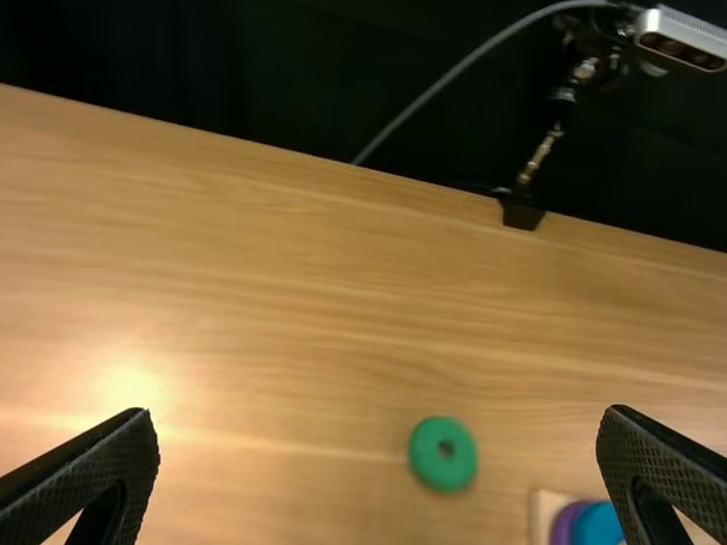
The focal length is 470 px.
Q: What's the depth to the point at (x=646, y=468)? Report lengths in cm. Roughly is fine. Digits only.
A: 7
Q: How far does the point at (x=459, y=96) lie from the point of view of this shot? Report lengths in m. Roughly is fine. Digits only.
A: 0.65
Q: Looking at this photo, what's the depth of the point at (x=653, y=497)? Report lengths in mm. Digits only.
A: 65
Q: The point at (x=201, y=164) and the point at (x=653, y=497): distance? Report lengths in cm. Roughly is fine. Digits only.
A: 53
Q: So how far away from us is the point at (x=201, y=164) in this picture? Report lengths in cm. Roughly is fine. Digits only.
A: 52
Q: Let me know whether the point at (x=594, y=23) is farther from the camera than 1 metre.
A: no
